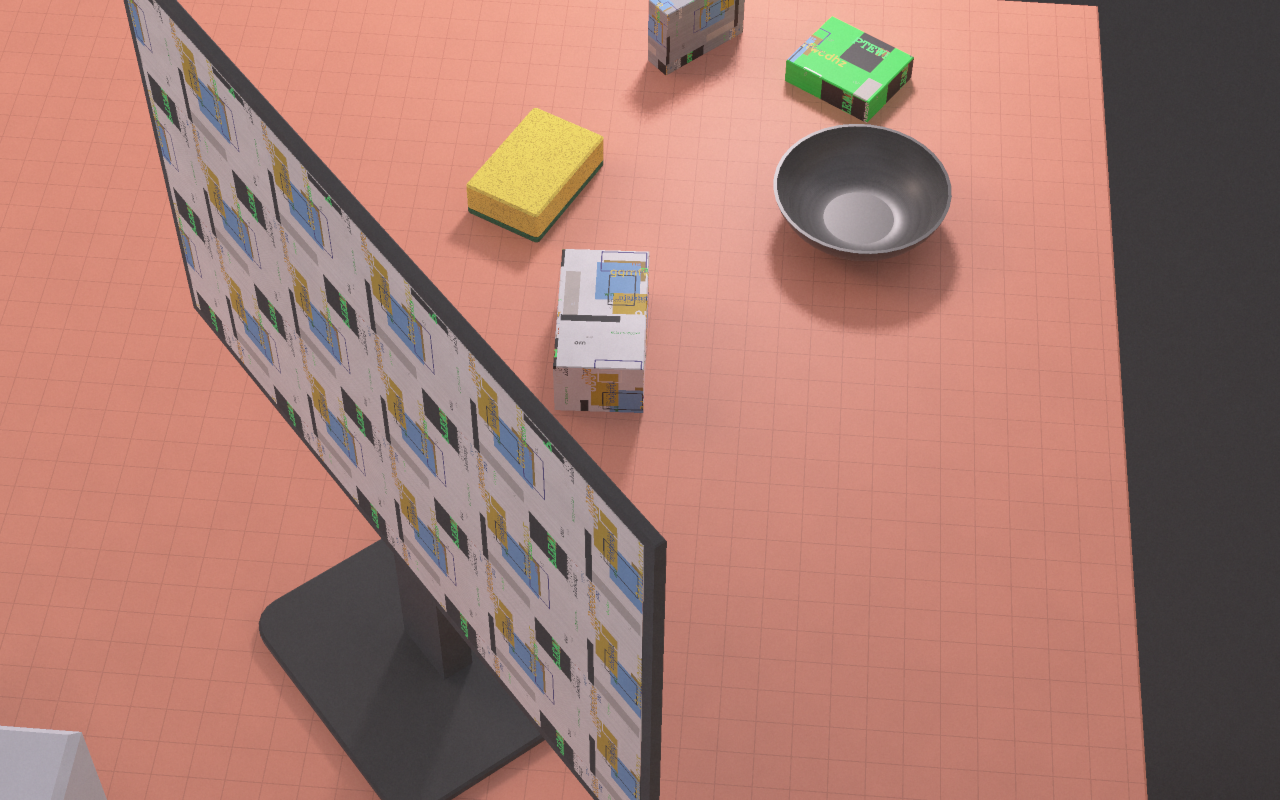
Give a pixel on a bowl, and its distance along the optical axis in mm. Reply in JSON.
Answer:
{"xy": [862, 191], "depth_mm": 2012}

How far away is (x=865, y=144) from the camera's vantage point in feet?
6.611

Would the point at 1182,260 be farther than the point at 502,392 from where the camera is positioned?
Yes

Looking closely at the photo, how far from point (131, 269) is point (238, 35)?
0.986ft

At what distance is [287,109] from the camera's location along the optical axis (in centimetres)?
207.6

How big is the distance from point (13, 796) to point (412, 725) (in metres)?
0.739

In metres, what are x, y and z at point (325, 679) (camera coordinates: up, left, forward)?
(-0.209, 0.235, 1.691)

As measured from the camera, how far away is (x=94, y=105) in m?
2.078

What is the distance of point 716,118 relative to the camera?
2.073 meters

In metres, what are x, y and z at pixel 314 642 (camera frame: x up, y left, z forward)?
(-0.183, 0.246, 1.711)

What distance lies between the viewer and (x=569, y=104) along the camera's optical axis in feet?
6.834

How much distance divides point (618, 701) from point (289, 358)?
15.48 inches

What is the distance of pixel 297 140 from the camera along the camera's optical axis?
1.349m

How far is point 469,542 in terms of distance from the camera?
1.435 m

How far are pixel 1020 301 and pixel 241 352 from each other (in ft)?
2.213

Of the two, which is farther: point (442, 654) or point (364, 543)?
point (364, 543)

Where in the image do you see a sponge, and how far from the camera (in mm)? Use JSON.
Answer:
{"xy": [535, 174], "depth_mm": 1979}

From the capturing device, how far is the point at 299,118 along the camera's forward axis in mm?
2069

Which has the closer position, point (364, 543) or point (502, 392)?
point (502, 392)
